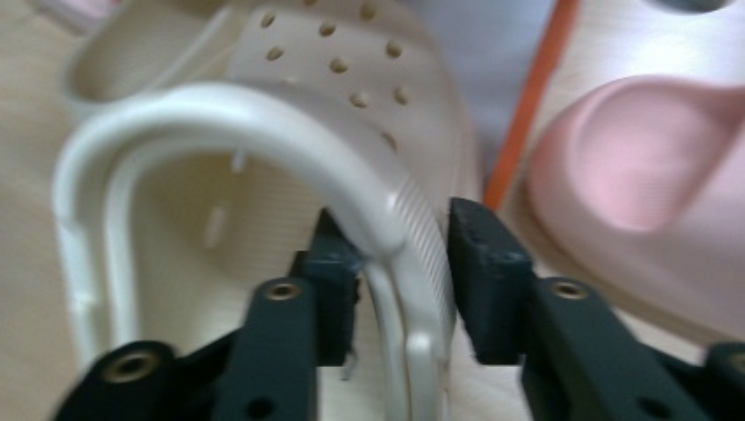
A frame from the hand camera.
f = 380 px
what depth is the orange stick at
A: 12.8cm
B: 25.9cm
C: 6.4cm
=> A
